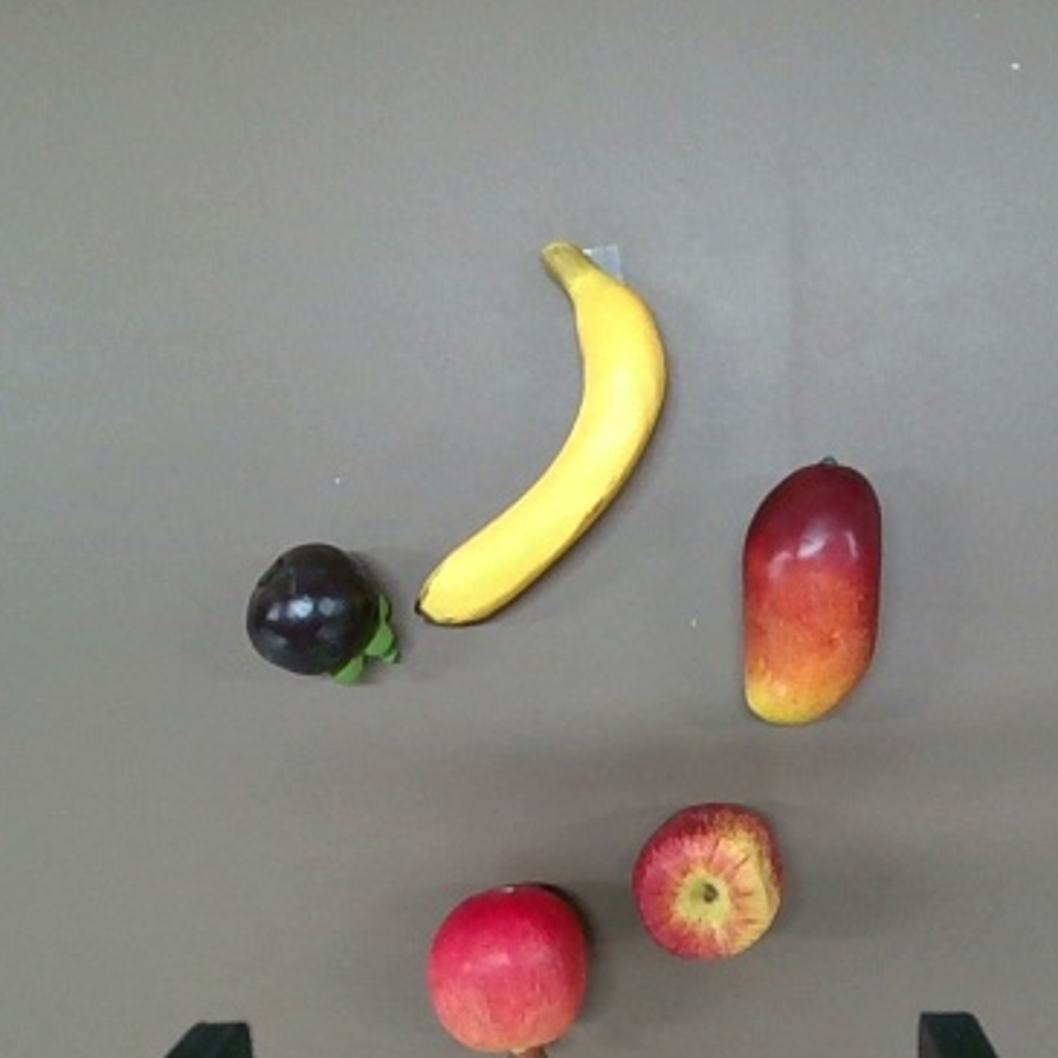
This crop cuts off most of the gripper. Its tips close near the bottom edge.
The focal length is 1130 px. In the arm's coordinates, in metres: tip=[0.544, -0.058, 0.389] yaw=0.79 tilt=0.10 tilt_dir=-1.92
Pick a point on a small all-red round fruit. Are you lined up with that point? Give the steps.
Small all-red round fruit: pixel (511, 960)
Going straight down, the gripper lands at: (716, 640)
Offset right in the picture ~ -0.093 m
Offset up in the picture ~ -0.139 m
Picture right, in the arm's axes = (cos(yaw), sin(yaw)) = (cos(0.79), sin(0.79)) = (0.704, 0.710)
Picture up, in the arm's axes = (-sin(yaw), cos(yaw)) = (-0.710, 0.704)
Move = offset right * picture right + offset up * picture up = -0.093 * (0.704, 0.710) + (-0.139) * (-0.710, 0.704) = (0.033, -0.164) m
New position = tip + move = (0.544, -0.058) + (0.033, -0.164) = (0.577, -0.222) m
Distance to move = sqrt(0.033**2 + (-0.164)**2) = 0.167 m
Lined up (within 0.02 m)? 0.167 >= 0.02, so no
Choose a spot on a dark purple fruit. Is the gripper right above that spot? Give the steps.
Dark purple fruit: pixel (317, 604)
Going straight down, the gripper lands at: (716, 640)
Offset right in the picture ~ -0.180 m
Offset up in the picture ~ 0.026 m
Picture right, in the arm's axes = (cos(yaw), sin(yaw)) = (cos(0.79), sin(0.79)) = (0.704, 0.710)
Picture up, in the arm's axes = (-sin(yaw), cos(yaw)) = (-0.710, 0.704)
Move = offset right * picture right + offset up * picture up = -0.180 * (0.704, 0.710) + 0.026 * (-0.710, 0.704) = (-0.145, -0.109) m
New position = tip + move = (0.544, -0.058) + (-0.145, -0.109) = (0.399, -0.167) m
Distance to move = sqrt((-0.145)**2 + (-0.109)**2) = 0.181 m
Lined up (within 0.02 m)? 0.181 >= 0.02, so no
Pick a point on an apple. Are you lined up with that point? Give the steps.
Apple: pixel (708, 868)
Going straight down, the gripper lands at: (716, 640)
Offset right in the picture ~ -0.002 m
Offset up in the picture ~ -0.095 m
Picture right, in the arm's axes = (cos(yaw), sin(yaw)) = (cos(0.79), sin(0.79)) = (0.704, 0.710)
Picture up, in the arm's axes = (-sin(yaw), cos(yaw)) = (-0.710, 0.704)
Move = offset right * picture right + offset up * picture up = -0.002 * (0.704, 0.710) + (-0.095) * (-0.710, 0.704) = (0.066, -0.068) m
New position = tip + move = (0.544, -0.058) + (0.066, -0.068) = (0.610, -0.126) m
Distance to move = sqrt(0.066**2 + (-0.068)**2) = 0.095 m
Lined up (within 0.02 m)? 0.095 >= 0.02, so no
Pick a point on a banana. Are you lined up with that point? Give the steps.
Banana: pixel (534, 531)
Going straight down, the gripper lands at: (716, 640)
Offset right in the picture ~ -0.082 m
Offset up in the picture ~ 0.057 m
Picture right, in the arm's axes = (cos(yaw), sin(yaw)) = (cos(0.79), sin(0.79)) = (0.704, 0.710)
Picture up, in the arm's axes = (-sin(yaw), cos(yaw)) = (-0.710, 0.704)
Move = offset right * picture right + offset up * picture up = -0.082 * (0.704, 0.710) + 0.057 * (-0.710, 0.704) = (-0.098, -0.018) m
New position = tip + move = (0.544, -0.058) + (-0.098, -0.018) = (0.446, -0.076) m
Distance to move = sqrt((-0.098)**2 + (-0.018)**2) = 0.100 m
Lined up (within 0.02 m)? 0.100 >= 0.02, so no
